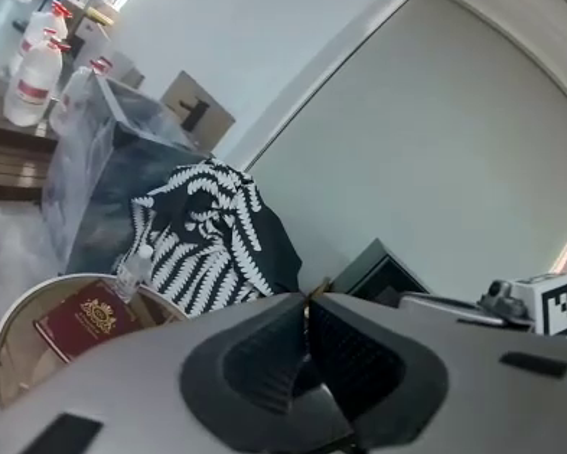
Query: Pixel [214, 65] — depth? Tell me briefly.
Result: Close to 101.4 cm.
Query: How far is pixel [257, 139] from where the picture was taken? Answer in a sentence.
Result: I'd estimate 110.3 cm.
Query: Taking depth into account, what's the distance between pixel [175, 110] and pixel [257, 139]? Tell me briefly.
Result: Straight line: 53.9 cm.
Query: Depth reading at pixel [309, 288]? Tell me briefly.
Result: Depth: 117.0 cm.
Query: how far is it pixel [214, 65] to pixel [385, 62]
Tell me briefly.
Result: Close to 99.2 cm.
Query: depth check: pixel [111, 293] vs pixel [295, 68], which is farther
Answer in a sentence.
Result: Pixel [295, 68] is farther.
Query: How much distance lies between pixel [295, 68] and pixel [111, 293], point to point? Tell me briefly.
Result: Best guess: 114.5 cm.
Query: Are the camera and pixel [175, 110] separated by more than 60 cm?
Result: yes
